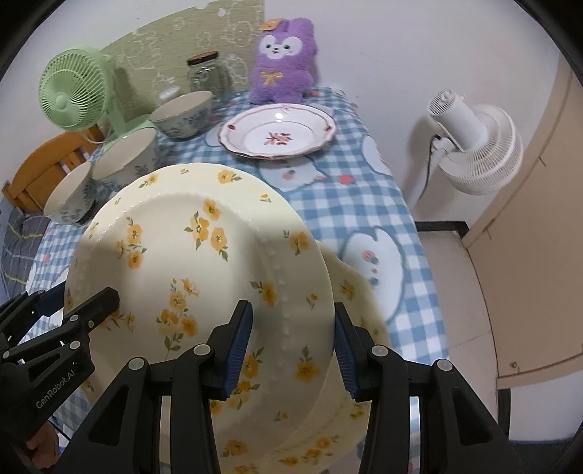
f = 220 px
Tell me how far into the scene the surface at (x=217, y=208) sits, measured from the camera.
The depth is 5.2 in.
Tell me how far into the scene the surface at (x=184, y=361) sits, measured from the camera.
The depth is 2.6 in.
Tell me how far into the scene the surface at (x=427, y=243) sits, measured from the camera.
The depth is 41.7 in.
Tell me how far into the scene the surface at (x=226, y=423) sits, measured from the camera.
The depth is 3.6 in.
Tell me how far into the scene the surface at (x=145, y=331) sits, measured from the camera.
The depth is 5.1 in.
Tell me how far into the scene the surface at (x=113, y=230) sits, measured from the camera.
The depth is 5.2 in.
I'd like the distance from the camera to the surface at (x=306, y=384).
3.7 in, roughly.
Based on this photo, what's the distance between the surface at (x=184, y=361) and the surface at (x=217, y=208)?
My estimate is 3.7 in.
